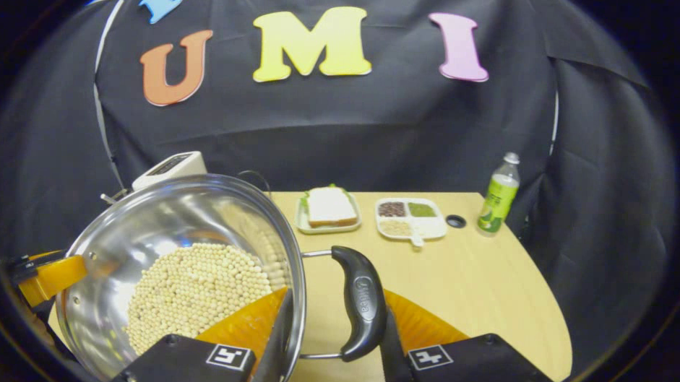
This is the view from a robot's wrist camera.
Q1. Which lies at the greater depth: pixel 423,140 or pixel 326,242?
(A) pixel 423,140
(B) pixel 326,242
A1. A

Q2. which one closer to camera, pixel 512,115 or pixel 336,220?
(A) pixel 512,115
(B) pixel 336,220
A2. B

Q3. Using depth, how far is pixel 449,318 from pixel 336,220?
(A) 320 millimeters
(B) 655 millimeters
A3. A

